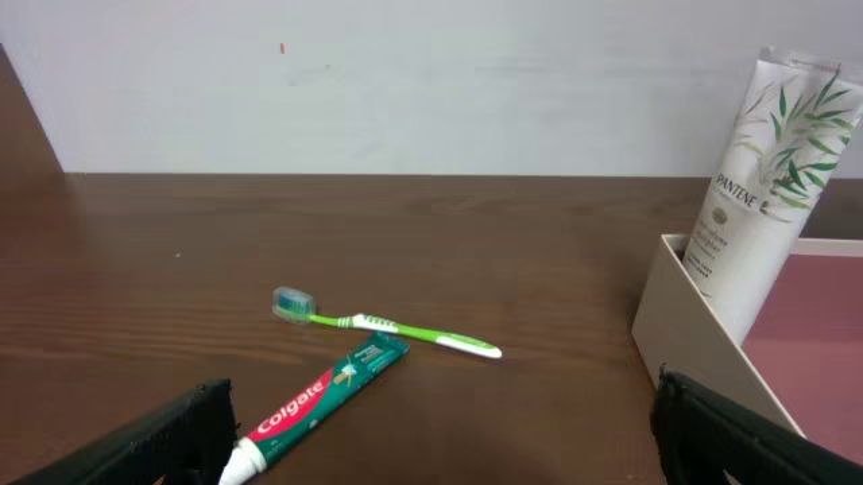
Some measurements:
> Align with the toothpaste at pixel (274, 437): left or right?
Left
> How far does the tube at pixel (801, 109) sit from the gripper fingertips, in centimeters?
Roughly 23.0 centimeters
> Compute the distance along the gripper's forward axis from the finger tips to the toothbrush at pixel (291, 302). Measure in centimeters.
Roughly 22.8 centimeters
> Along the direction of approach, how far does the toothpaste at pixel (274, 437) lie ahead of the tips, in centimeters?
Roughly 10.7 centimeters
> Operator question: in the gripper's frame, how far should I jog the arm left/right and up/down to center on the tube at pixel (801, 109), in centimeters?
Right 17.5 centimeters, then up 3.9 centimeters
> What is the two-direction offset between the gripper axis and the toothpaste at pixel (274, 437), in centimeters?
Left 9.3 centimeters, then down 14.1 centimeters
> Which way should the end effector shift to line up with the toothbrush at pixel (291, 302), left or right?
Left
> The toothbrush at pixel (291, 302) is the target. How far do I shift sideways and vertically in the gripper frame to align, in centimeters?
Left 11.7 centimeters, then down 12.8 centimeters
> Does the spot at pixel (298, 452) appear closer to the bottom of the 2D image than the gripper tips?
Yes
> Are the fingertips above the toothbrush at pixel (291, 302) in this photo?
No
